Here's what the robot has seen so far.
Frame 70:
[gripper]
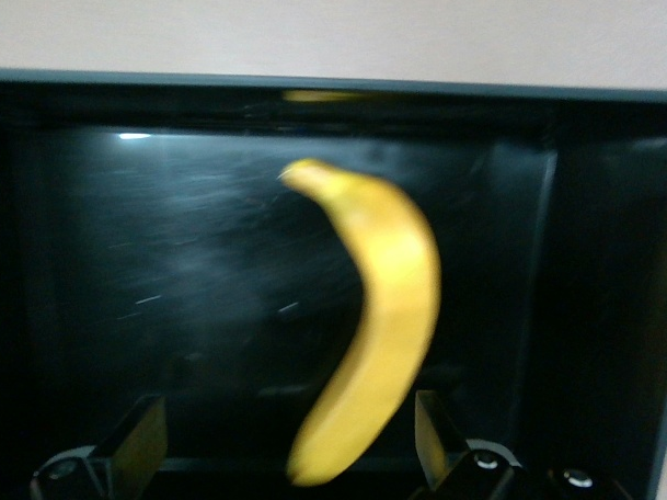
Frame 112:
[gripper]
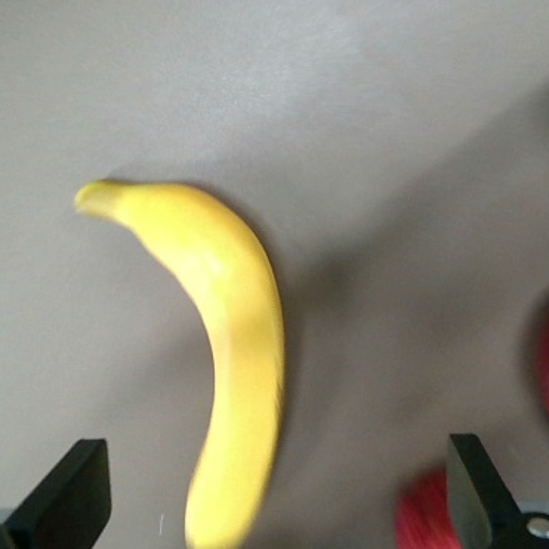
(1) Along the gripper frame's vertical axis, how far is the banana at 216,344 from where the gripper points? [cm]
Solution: up: 0.4 cm
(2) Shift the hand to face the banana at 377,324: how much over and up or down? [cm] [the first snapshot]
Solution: right: 4.1 cm and up: 1.2 cm
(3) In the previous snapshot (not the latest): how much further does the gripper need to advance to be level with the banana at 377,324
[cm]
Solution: 6.5 cm
